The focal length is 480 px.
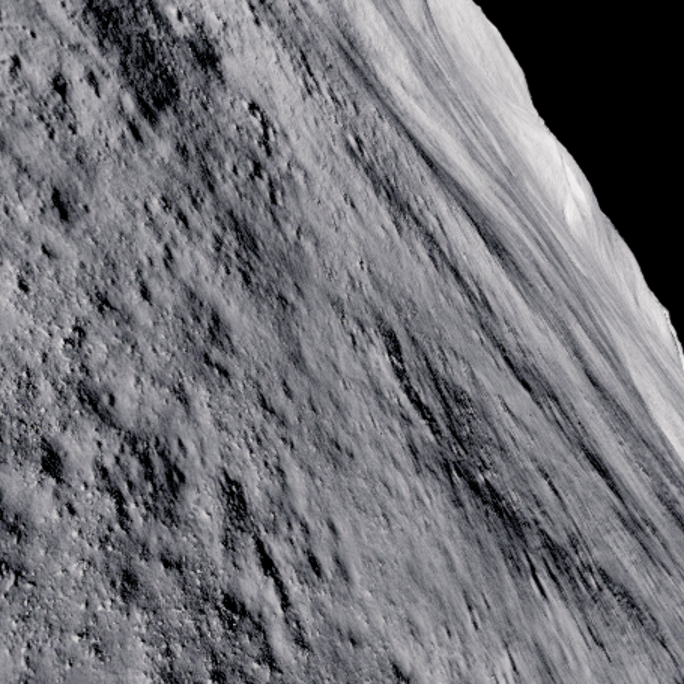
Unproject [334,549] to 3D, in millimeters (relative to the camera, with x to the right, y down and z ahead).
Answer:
(-188, 4254, 10361)

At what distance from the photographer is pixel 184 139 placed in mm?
14080

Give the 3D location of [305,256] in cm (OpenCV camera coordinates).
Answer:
(-129, -304, 1655)

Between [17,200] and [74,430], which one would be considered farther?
[17,200]

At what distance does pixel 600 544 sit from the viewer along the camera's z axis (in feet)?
78.0

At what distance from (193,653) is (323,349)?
8.61 m

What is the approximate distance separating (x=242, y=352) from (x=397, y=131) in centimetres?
3563

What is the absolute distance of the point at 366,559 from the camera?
35.8 ft

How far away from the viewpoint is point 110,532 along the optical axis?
7070 mm

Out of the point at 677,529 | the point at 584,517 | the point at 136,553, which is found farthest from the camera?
the point at 677,529

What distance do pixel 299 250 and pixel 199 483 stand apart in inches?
381

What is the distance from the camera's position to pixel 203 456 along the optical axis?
906 centimetres

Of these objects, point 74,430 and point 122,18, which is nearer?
point 74,430

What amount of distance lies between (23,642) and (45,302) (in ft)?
16.3

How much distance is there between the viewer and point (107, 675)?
6161 mm

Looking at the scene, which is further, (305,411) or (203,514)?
(305,411)

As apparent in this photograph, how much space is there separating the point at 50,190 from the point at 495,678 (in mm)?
14726

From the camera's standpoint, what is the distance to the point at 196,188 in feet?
43.8

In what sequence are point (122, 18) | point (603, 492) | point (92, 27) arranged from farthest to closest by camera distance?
point (603, 492) > point (122, 18) > point (92, 27)

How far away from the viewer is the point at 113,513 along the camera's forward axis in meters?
7.25

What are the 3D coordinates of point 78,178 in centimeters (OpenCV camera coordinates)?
(-581, -363, 1007)

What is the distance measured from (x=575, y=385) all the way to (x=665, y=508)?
39.6 feet

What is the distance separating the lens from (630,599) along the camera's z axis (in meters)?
22.7
